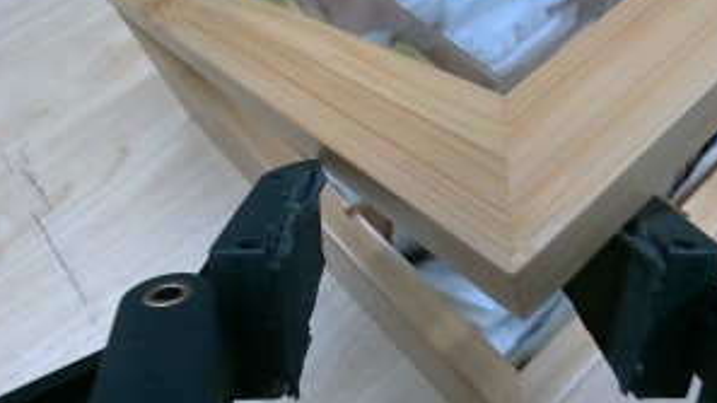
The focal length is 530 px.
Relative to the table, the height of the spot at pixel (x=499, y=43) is 6 cm.
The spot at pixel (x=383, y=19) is 7 cm above the table.
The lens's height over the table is 21 cm.
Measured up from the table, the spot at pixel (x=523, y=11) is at 7 cm.
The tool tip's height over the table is 11 cm.
